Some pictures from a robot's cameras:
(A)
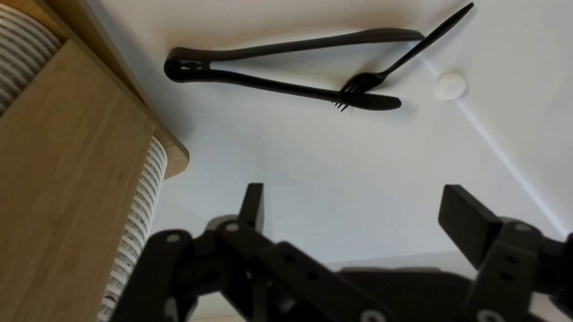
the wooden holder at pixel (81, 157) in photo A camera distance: 21.9 cm.
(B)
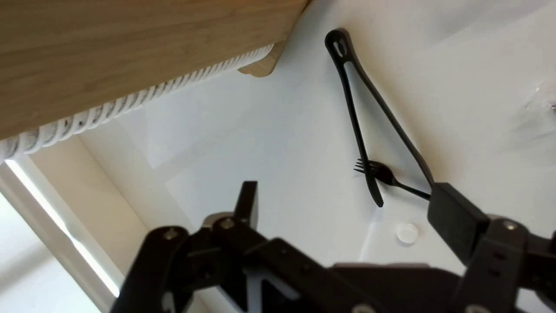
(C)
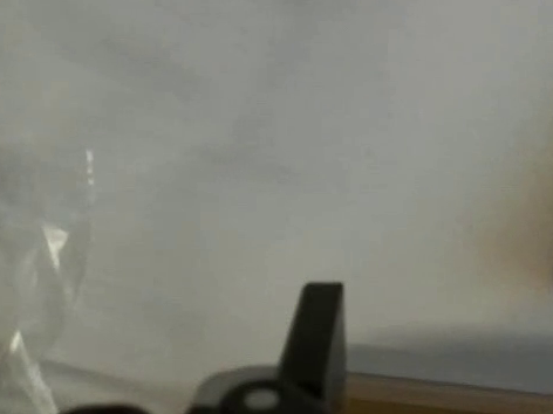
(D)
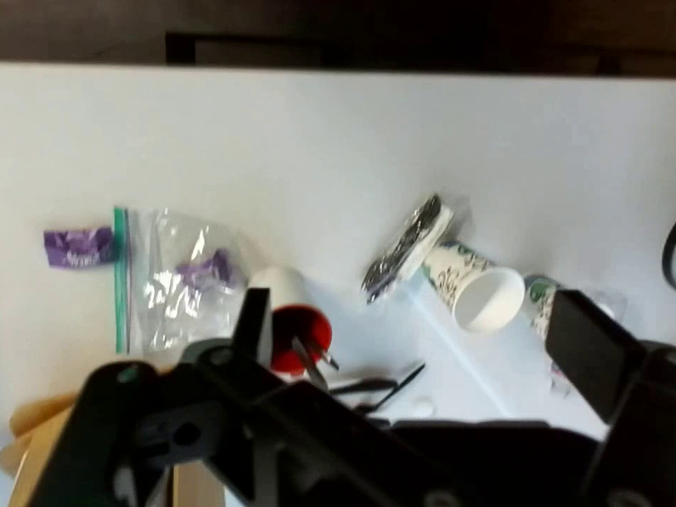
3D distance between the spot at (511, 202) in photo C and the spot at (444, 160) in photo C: 2.2 cm.
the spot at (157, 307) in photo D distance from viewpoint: 59.3 cm.
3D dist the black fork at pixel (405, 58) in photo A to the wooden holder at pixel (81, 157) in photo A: 28.0 cm.
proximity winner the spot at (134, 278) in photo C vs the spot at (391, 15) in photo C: The spot at (391, 15) in photo C.
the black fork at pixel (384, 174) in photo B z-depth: 41.3 cm.
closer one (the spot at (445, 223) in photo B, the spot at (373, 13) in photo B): The spot at (445, 223) in photo B.
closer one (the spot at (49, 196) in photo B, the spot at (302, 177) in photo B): The spot at (302, 177) in photo B.
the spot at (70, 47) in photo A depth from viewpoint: 24.9 cm.
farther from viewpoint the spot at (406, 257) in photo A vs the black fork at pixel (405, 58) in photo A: The spot at (406, 257) in photo A.
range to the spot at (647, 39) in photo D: 97.4 cm.
